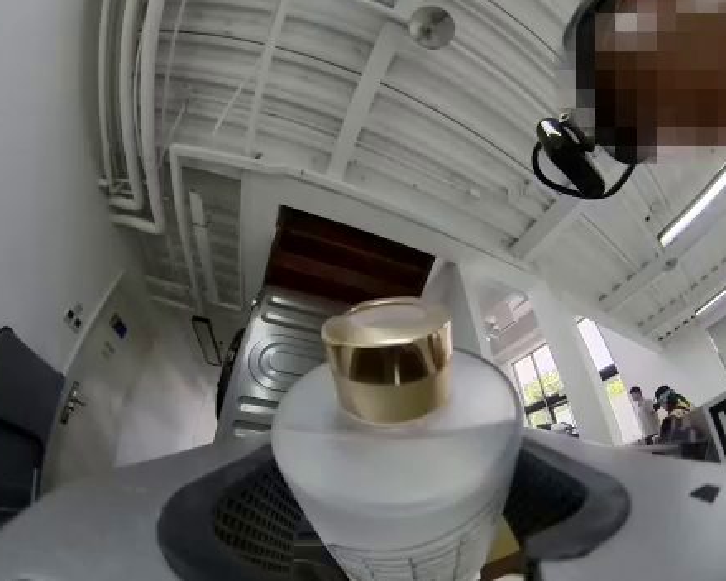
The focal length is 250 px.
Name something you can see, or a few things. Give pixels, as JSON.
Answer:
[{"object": "bottle", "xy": [396, 456]}]

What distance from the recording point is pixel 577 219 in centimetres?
170.2

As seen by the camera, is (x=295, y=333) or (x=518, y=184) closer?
(x=295, y=333)

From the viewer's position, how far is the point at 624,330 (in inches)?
101.68

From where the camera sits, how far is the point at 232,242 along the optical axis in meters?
2.169

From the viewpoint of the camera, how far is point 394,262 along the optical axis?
199.4 cm

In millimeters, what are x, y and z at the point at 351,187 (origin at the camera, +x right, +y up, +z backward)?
(-82, 642, -1519)

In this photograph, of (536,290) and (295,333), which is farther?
(536,290)

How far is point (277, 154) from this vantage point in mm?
1578

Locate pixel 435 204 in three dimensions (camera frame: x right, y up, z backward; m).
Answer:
(0.542, 0.666, -1.803)

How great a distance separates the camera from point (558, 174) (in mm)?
1466

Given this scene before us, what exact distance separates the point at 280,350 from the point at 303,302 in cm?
27.8

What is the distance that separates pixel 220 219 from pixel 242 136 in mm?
776

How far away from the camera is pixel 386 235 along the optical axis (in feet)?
5.823

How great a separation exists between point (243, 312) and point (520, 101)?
114.90 inches

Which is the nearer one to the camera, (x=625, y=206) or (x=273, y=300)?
(x=273, y=300)

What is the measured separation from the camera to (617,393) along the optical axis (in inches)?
161.33

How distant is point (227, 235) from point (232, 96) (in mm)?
1150
